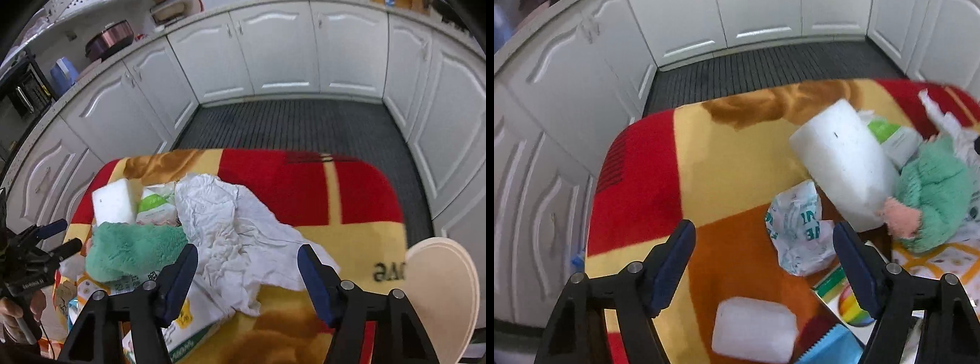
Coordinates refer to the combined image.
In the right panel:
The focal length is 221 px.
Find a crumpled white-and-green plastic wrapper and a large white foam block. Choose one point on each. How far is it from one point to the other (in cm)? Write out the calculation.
Crumpled white-and-green plastic wrapper: pixel (799, 236), depth ≈ 13.6 cm
Large white foam block: pixel (842, 168), depth ≈ 13.1 cm
Gap in the image plane ≈ 5.1 cm
Depth gap = 13.6 - 13.1 = 0.5 cm
Total distance = sqrt(gap in the image plane^2 + depth gap^2) = sqrt(5.1^2 + 0.5^2) = 5.1 cm
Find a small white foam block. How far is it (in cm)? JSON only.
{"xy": [754, 329], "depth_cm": 8.5}
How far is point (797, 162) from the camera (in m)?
0.192
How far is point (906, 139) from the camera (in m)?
0.165
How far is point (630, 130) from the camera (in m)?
0.240
